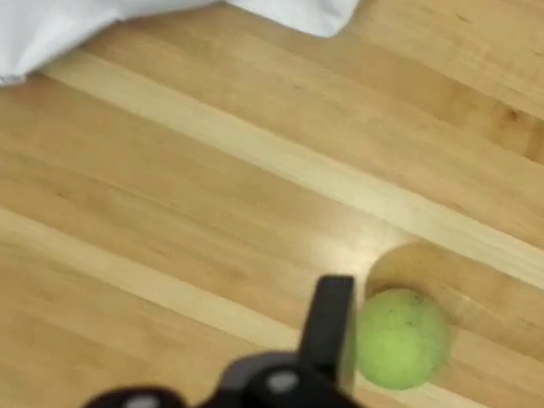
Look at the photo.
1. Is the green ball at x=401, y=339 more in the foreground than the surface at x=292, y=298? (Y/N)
Y
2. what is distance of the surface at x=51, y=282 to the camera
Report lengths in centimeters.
58.1 centimeters
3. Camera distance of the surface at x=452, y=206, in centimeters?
48.0 centimeters
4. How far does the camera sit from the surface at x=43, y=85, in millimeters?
520 millimeters
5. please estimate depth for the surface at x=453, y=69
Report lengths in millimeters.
445 millimeters
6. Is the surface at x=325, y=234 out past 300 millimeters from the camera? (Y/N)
Y
